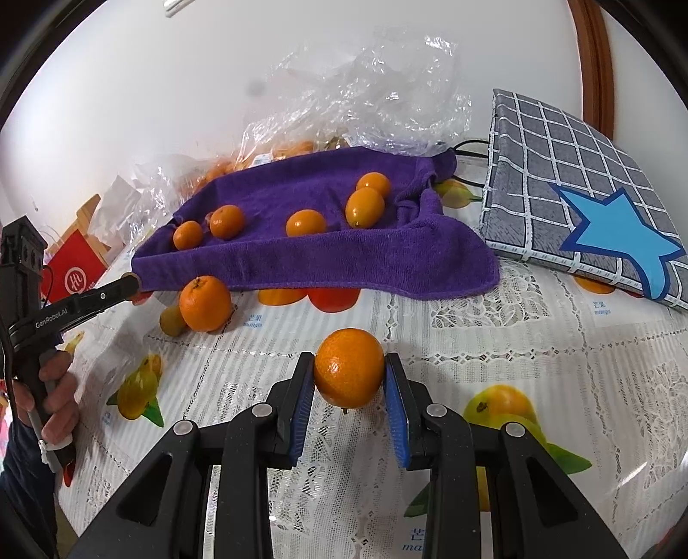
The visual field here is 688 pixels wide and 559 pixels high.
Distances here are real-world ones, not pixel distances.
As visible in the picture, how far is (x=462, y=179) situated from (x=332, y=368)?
0.267 m

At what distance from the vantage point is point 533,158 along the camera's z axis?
0.209m

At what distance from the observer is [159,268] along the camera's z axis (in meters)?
0.227

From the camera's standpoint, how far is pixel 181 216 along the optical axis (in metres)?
0.297

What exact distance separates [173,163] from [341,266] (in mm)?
443

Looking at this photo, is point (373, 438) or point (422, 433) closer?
point (422, 433)

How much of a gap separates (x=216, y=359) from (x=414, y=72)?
0.362 m

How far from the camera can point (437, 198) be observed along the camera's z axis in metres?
0.181

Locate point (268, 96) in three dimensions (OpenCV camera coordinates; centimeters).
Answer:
(-14.7, -35.8, 36.7)

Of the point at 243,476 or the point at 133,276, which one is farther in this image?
the point at 133,276

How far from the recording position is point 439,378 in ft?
0.414

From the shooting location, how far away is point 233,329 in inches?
7.21

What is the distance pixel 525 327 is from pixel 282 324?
15.6cm

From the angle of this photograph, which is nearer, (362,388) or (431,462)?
(431,462)

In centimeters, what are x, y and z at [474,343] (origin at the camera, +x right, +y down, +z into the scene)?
(7.0, 2.8, 13.4)

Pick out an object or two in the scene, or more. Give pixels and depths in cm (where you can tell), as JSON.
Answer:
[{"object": "small greenish fruit", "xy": [171, 320], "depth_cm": 18.0}, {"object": "small orange", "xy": [349, 373], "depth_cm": 10.2}, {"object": "loose orange", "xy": [205, 303], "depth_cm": 16.7}, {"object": "purple towel", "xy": [326, 254], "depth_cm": 17.5}, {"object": "red bag", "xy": [75, 268]}, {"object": "blue star", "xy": [575, 203]}]

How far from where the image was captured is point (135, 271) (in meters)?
0.243

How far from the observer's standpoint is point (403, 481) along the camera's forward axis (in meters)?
0.092
